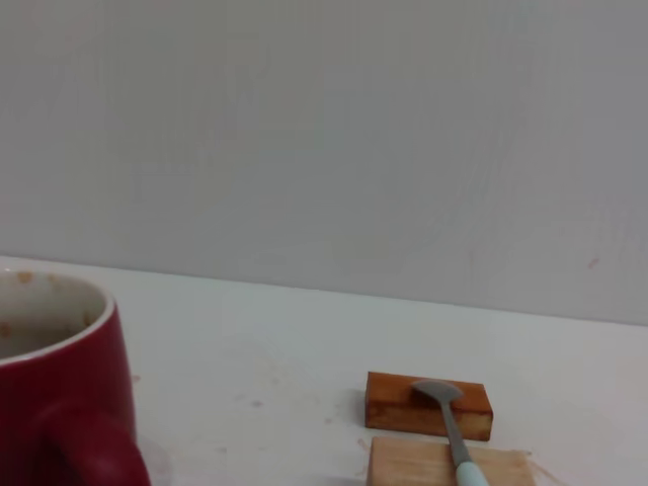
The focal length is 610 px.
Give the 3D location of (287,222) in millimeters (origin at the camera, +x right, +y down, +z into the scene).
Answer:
(-32, -16, 450)

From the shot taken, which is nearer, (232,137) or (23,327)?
(23,327)

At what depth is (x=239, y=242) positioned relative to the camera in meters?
0.460

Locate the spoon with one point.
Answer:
[451,430]

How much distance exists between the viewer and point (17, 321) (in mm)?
230

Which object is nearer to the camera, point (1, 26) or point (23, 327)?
point (23, 327)

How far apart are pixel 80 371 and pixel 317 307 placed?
26.9 centimetres

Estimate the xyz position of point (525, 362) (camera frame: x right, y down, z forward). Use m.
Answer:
(0.122, 0.074, 0.386)

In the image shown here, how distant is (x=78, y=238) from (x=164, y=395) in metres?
0.208

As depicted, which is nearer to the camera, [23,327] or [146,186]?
[23,327]

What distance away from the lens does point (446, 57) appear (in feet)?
1.308

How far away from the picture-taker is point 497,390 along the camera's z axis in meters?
0.349

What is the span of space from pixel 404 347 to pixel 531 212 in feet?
0.441

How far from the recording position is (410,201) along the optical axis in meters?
0.435

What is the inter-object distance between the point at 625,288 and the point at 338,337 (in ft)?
0.703

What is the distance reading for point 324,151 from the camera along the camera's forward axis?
428 millimetres

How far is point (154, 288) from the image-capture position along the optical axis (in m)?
0.447

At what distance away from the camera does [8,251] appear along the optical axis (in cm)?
48.4
